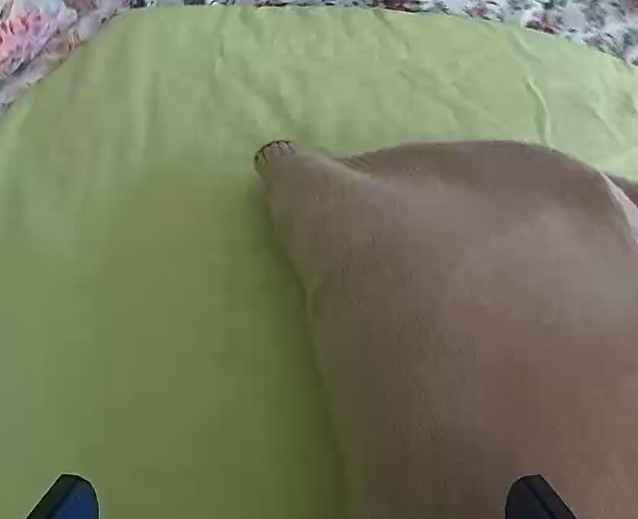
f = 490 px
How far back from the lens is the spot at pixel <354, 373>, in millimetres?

156

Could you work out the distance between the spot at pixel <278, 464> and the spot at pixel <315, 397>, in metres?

0.034

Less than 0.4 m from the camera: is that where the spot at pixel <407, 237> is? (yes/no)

yes

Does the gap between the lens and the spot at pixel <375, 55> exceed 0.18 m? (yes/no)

yes

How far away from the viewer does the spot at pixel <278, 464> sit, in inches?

7.3

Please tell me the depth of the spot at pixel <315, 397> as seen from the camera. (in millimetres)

205

